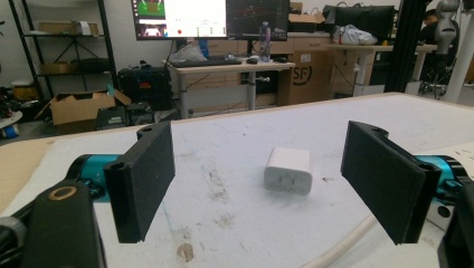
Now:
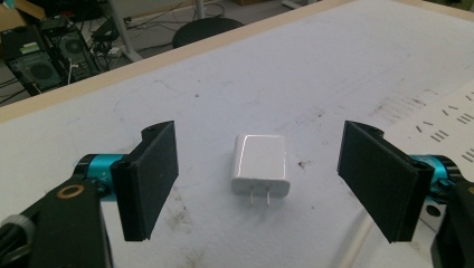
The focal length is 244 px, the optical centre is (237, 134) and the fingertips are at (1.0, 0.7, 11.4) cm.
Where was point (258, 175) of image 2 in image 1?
[285, 166]
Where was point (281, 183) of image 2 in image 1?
[304, 176]
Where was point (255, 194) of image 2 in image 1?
[282, 188]
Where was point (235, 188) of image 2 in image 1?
[267, 179]
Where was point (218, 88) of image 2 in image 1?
[261, 132]
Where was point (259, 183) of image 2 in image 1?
[287, 174]
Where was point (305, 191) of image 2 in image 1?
[327, 195]
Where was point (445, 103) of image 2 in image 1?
[459, 148]
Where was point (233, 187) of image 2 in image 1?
[265, 179]
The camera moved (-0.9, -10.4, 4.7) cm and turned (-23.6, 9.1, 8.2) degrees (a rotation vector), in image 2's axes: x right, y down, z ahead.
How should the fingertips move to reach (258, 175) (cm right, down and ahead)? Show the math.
Match in image 1: (285, 166)
Lens distortion: small
With the camera's turn undone = (285, 166) rotated by (23.6, -9.1, -8.2) degrees = (243, 59)
Parallax in y = 59 − 175 = -116 px
Pixels from centre = 59 − 134 = -75 px
Depth = (focal length × move down − pixels from centre × move ahead) ÷ parallax = (244 × (-10.4) − (-75) × 4.7) ÷ (-116) = (-2537.6 − (-352.5)) ÷ (-116) = -2185.1 ÷ (-116) = 18.8 cm
Right of the camera = (x − centre x) × depth ÷ focal length = (258 − 237) × 18.8 ÷ 244 = 1.6 cm
Down from the camera = (y − centre y) × depth ÷ focal length = (175 − 134) × 18.8 ÷ 244 = 3.2 cm
Offset = (right, down, depth) − fingertips = (1.6, 3.2, 18.8) − (1.0, 0.7, 11.4) = (0.6, 2.5, 7.4) cm
Between the fingers? no
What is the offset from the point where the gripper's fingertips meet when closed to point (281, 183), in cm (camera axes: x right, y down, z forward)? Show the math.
Match in image 1: (304, 176)
Lens distortion: small
With the camera's turn undone = (304, 176) rotated by (23.6, -9.1, -8.2) degrees = (262, 67)
Parallax in y = 67 − 183 = -116 px
Pixels from centre = 67 − 134 = -67 px
Depth = (focal length × move down − pixels from centre × move ahead) ÷ parallax = (244 × (-10.4) − (-67) × 4.7) ÷ (-116) = (-2537.6 − (-314.9)) ÷ (-116) = -2222.7 ÷ (-116) = 19.2 cm
Right of the camera = (x − centre x) × depth ÷ focal length = (281 − 237) × 19.2 ÷ 244 = 3.5 cm
Down from the camera = (y − centre y) × depth ÷ focal length = (183 − 134) × 19.2 ÷ 244 = 3.9 cm
Offset = (right, down, depth) − fingertips = (3.5, 3.9, 19.2) − (1.0, 0.7, 11.4) = (2.5, 3.2, 7.8) cm
Between the fingers? no
